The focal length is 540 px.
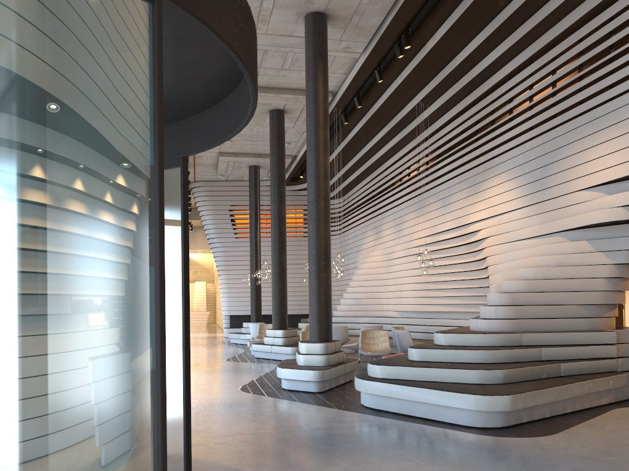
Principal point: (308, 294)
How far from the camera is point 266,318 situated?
72.9ft

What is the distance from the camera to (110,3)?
5.73 feet

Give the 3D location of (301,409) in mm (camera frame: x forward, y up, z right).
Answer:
(6760, -1450, -86)

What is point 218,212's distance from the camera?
69.5 feet

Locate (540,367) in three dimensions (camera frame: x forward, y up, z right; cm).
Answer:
(651, -88, 280)

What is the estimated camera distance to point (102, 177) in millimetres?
1713

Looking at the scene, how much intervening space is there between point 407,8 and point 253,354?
28.3 feet

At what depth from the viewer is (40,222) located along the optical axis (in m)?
1.58

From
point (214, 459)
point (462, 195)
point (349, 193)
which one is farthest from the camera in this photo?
point (349, 193)

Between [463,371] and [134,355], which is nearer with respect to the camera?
[134,355]

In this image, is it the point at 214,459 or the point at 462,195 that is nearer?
the point at 214,459

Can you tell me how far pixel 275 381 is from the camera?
9.35 meters

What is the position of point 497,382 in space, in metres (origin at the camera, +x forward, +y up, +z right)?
(6.17, -1.01, 2.15)

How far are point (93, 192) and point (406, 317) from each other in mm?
12864

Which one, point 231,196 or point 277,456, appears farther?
point 231,196

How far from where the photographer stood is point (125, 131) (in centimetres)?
178

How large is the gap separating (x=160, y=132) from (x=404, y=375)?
526 centimetres

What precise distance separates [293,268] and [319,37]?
42.7 feet

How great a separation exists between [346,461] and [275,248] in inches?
348

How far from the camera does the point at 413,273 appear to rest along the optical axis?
542 inches

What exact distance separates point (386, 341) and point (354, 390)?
277cm

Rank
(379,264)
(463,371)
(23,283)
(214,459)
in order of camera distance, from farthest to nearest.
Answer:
1. (379,264)
2. (463,371)
3. (214,459)
4. (23,283)

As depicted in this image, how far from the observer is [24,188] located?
1552 millimetres
